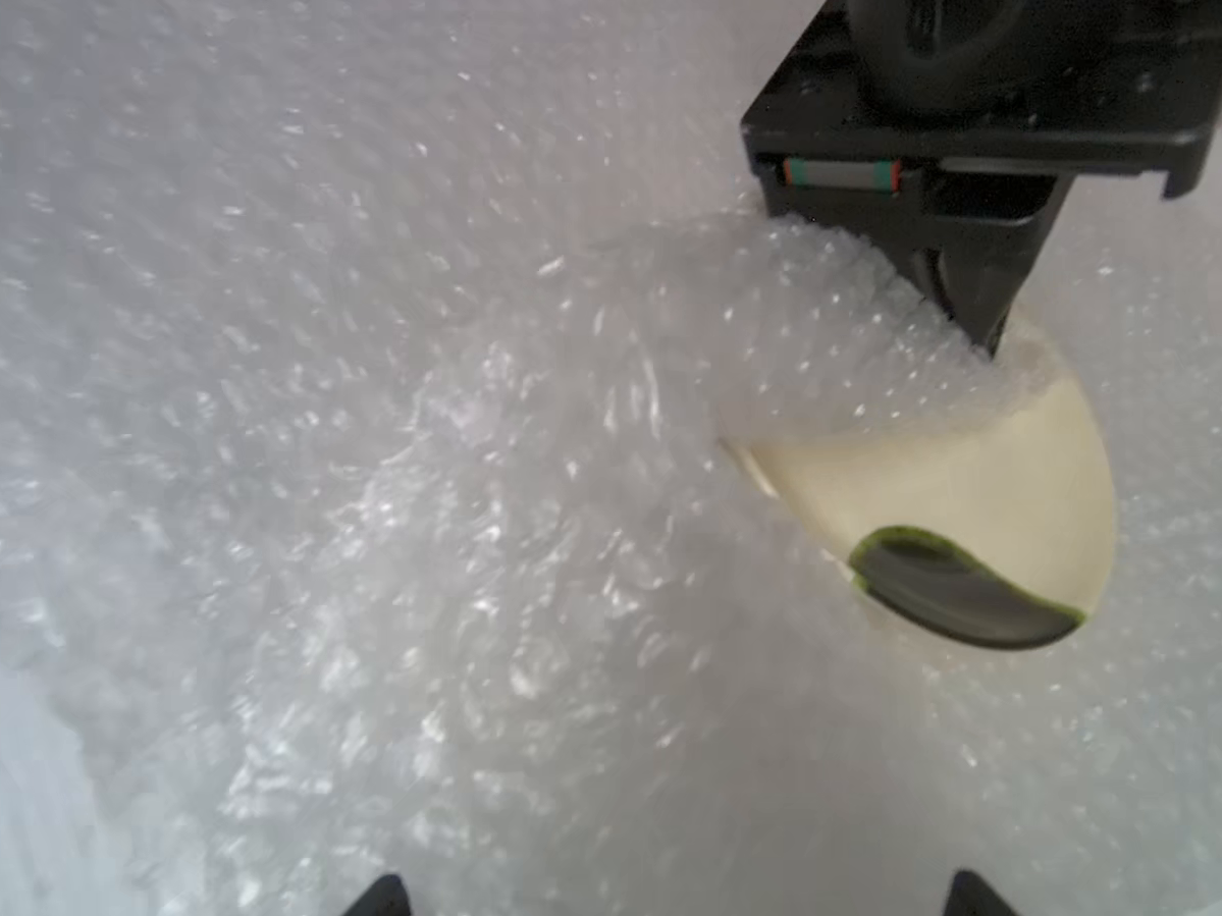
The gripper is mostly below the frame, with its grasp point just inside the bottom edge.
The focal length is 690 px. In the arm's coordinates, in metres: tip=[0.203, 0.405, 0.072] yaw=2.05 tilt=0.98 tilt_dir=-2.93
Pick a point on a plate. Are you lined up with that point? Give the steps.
Plate: at (958, 485)
Where the gripper would land if it went straight down: (576, 899)
Offset right in the picture ≈ 0.108 m
Offset up in the picture ≈ 0.108 m
Picture right, in the arm's axes = (cos(yaw), sin(yaw)) = (cos(2.05), sin(2.05)) = (-0.461, 0.887)
Picture up, in the arm's axes = (-sin(yaw), cos(yaw)) = (-0.887, -0.461)
Move = offset right · picture right + offset up · picture up = 0.108 · (-0.461, 0.887) + 0.108 · (-0.887, -0.461) = (-0.146, 0.046) m
Goal = tip + move = (0.203, 0.405) + (-0.146, 0.046) = (0.057, 0.451) m
Length of the move = √((-0.146)² + 0.046²) = 0.153 m
Lined up (within 0.02 m)? 0.153 ≥ 0.02, so no
